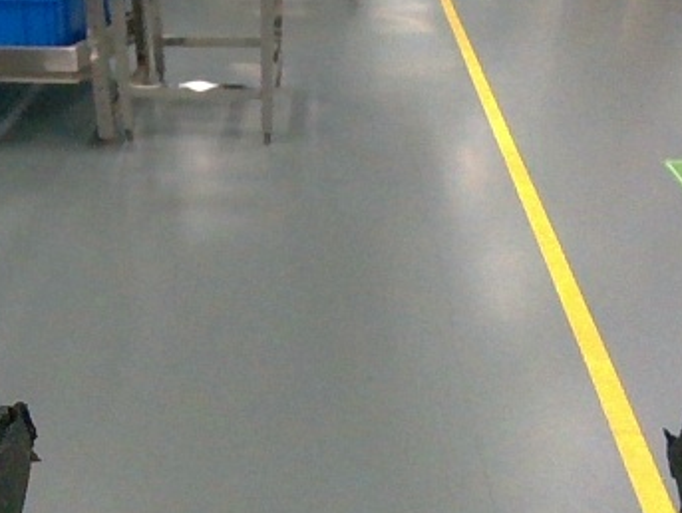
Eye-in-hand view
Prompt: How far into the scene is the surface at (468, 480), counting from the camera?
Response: Its depth is about 4.7 feet.

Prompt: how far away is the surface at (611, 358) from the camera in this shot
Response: 5.7 feet.

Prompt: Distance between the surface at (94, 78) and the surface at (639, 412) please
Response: It comes to 6.0 feet.

